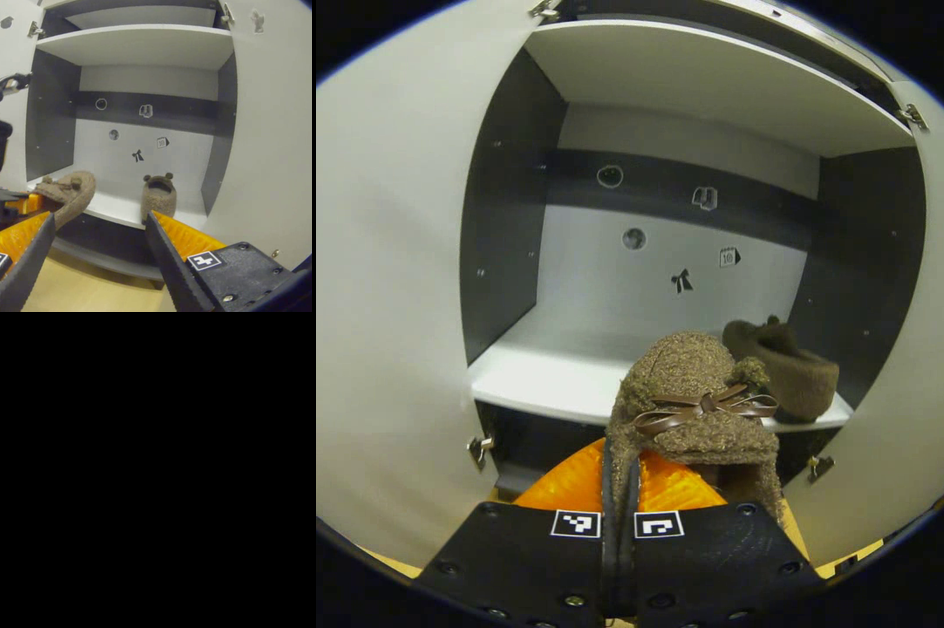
Q: Between the point at (123, 165) and the point at (48, 57), which is at greater depth?
A: the point at (123, 165)
Q: In this picture, how far from the camera is the point at (31, 65)?
A: about 0.319 m
Q: Can you measure the point at (102, 205) to the point at (57, 116)?
A: about 0.355 m
Q: Estimate depth: the point at (102, 205).
A: about 0.394 m
Q: What's the camera depth reading for the point at (57, 116)?
A: about 0.499 m
Q: Determine the distance from the point at (123, 165) to the point at (31, 65).
A: about 0.474 m
Q: Can you tell me whether the point at (84, 123) or the point at (142, 260) is closer to the camera?
A: the point at (142, 260)
